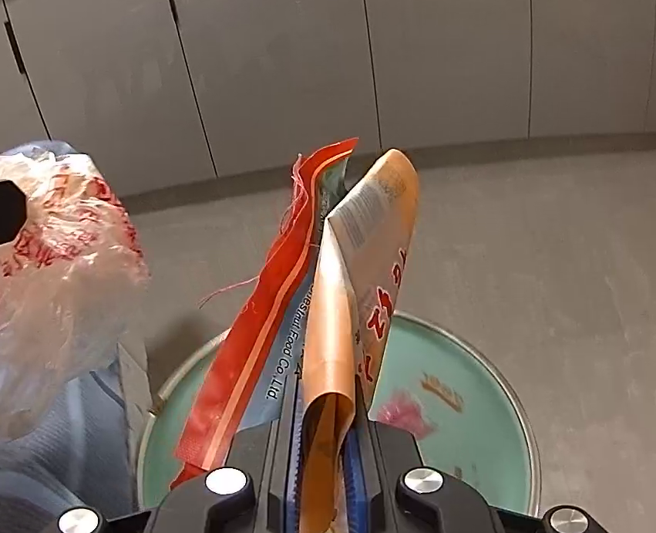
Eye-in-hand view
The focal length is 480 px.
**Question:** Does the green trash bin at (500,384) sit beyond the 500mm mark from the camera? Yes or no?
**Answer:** no

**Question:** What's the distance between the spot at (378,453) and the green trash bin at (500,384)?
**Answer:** approximately 187mm

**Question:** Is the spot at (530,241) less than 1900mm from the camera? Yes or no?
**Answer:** yes

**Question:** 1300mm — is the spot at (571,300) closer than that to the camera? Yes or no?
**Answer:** yes

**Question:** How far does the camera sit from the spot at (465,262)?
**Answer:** approximately 936mm

